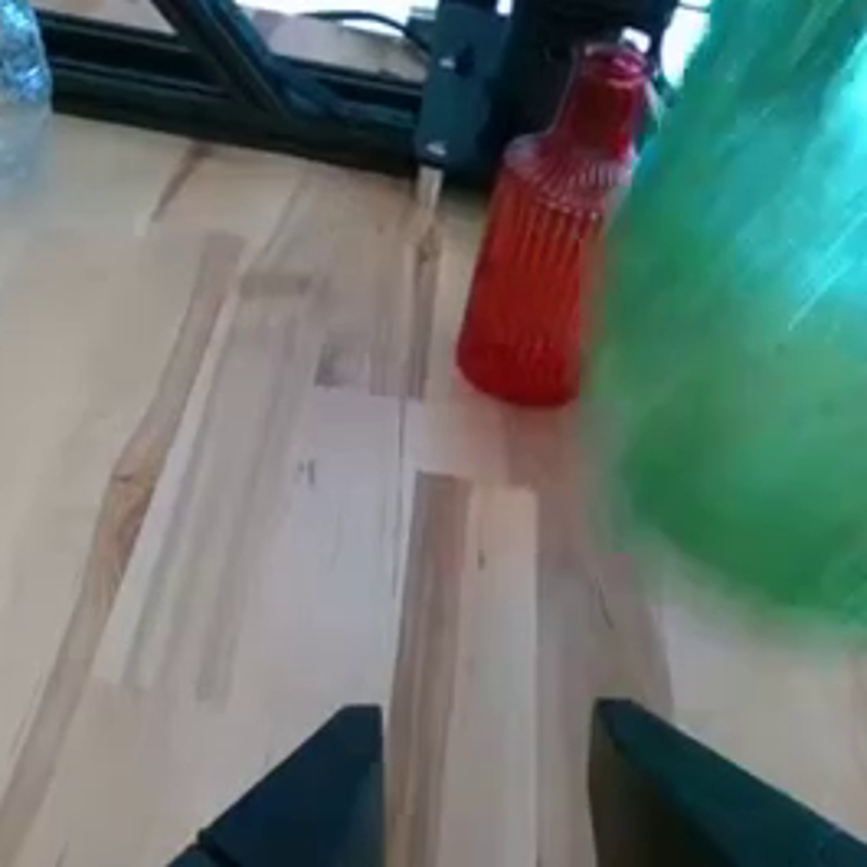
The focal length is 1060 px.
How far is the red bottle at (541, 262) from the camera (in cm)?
37.7
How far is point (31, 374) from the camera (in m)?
0.394
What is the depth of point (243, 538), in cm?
35.3
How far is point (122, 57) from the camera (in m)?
0.551
